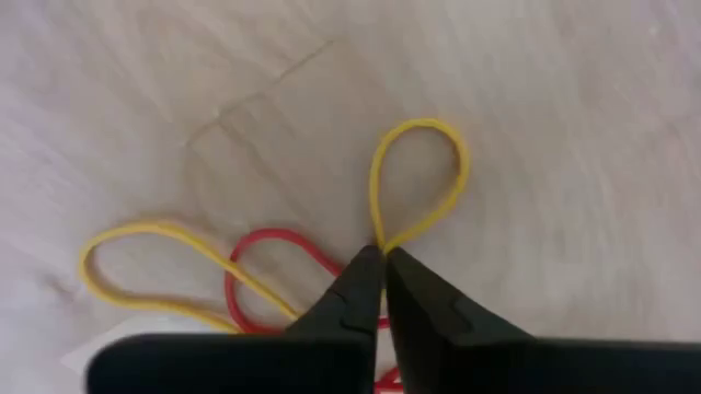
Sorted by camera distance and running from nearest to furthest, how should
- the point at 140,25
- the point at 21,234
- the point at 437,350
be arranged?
the point at 437,350, the point at 140,25, the point at 21,234

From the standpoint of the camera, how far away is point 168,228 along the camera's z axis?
103 millimetres

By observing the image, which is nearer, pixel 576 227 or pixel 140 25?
pixel 140 25

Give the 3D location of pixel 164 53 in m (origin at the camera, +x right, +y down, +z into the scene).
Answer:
(-0.046, -0.036, 0.087)

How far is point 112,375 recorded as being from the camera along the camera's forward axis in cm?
3.6

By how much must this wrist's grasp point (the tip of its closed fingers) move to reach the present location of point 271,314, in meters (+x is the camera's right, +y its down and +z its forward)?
(-0.037, 0.020, 0.008)

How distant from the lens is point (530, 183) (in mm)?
101

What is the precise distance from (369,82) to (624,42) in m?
0.064

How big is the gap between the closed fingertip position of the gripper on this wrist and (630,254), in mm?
76

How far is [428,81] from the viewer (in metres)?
0.090

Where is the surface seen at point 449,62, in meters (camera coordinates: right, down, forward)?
(0.024, -0.034, 0.088)

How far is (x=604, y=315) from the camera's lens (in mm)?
119

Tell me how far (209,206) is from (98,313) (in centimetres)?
5.7

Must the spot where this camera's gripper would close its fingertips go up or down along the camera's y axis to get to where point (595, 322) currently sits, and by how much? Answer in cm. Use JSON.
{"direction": "down", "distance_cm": 2.4}

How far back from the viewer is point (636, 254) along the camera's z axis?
0.361 ft

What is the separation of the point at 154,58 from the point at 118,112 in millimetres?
18

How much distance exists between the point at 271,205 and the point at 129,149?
0.133ft

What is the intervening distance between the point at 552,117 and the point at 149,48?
104mm

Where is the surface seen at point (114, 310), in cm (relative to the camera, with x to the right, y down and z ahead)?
(-7.8, 3.7, 11.6)

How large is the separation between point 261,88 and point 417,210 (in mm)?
54

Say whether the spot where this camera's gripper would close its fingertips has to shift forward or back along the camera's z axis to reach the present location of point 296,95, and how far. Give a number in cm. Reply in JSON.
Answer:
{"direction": "back", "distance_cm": 1.8}

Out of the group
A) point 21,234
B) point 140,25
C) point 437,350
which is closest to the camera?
point 437,350

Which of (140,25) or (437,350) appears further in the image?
(140,25)

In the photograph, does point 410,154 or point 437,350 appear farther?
point 410,154

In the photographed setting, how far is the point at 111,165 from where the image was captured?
0.319 ft

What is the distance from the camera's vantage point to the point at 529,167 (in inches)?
3.90

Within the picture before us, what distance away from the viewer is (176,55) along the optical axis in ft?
0.285
